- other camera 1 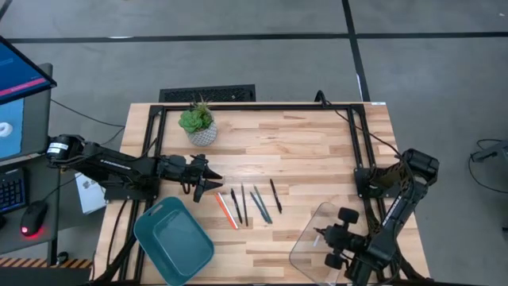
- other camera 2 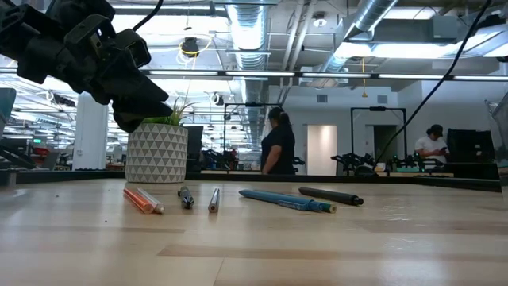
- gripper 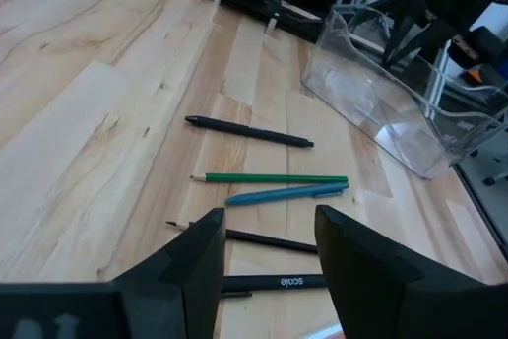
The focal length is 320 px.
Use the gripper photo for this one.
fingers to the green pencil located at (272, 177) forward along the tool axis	0.18 m
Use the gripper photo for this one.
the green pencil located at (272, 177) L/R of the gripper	right
